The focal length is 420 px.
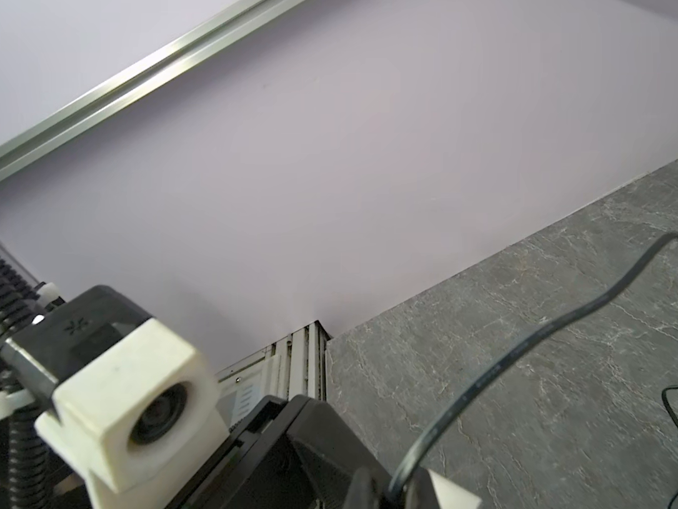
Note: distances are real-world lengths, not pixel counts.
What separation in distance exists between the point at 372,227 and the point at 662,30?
1.472ft

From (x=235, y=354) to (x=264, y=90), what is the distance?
387 mm

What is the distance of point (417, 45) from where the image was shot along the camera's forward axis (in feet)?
1.642

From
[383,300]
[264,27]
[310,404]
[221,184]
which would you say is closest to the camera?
[310,404]

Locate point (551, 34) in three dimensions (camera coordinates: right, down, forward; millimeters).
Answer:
(267, -259, 498)

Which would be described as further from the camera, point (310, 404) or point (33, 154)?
point (33, 154)

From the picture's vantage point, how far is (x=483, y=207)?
0.598 metres

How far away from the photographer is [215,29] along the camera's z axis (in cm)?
46.9

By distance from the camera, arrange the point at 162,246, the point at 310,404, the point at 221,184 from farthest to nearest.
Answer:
1. the point at 162,246
2. the point at 221,184
3. the point at 310,404

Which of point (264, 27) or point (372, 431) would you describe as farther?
point (264, 27)

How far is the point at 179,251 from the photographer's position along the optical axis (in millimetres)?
612

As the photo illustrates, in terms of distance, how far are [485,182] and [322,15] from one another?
0.965 feet

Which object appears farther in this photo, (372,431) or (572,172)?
(572,172)

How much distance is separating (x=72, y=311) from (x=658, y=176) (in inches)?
25.09

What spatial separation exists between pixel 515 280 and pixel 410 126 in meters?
0.230

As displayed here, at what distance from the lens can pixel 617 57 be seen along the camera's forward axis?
51.2 cm

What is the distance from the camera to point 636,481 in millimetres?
287

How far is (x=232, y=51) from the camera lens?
49.9 centimetres

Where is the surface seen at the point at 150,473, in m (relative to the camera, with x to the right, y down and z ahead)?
(-0.053, 0.058, 0.127)

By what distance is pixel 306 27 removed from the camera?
49.0cm

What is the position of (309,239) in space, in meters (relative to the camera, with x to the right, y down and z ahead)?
(-0.038, -0.021, 0.611)

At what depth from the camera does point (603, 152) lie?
566 mm
